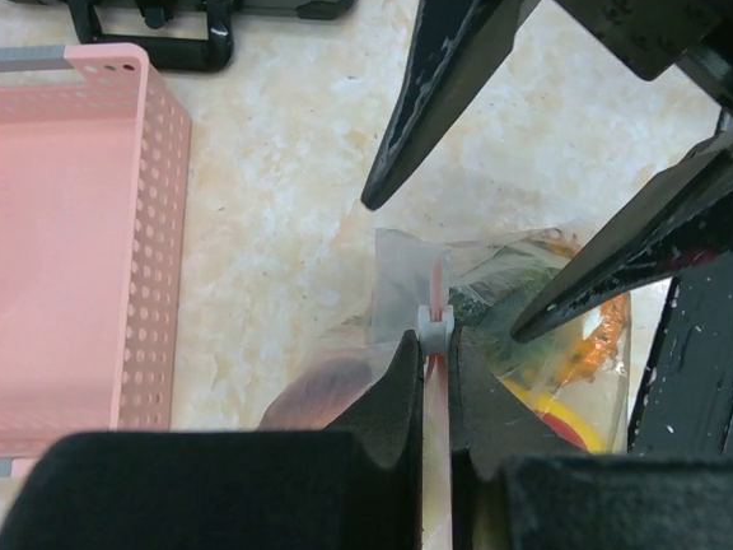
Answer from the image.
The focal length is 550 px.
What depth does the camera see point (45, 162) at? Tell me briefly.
Approximately 0.511 m.
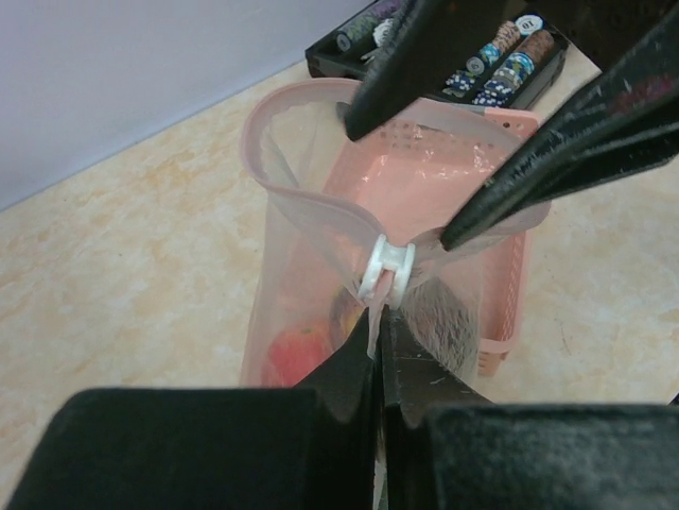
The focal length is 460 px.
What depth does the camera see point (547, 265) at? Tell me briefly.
Approximately 0.466 m.
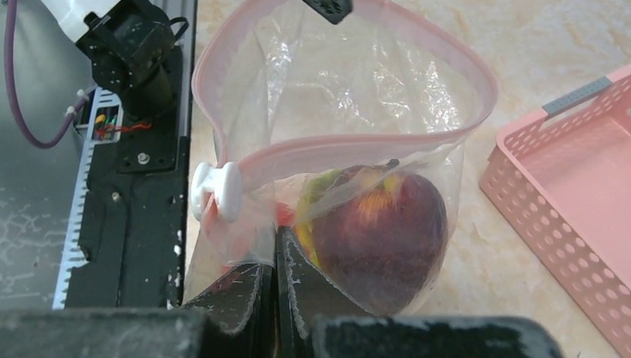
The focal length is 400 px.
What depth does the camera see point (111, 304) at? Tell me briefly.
Approximately 0.381 m.
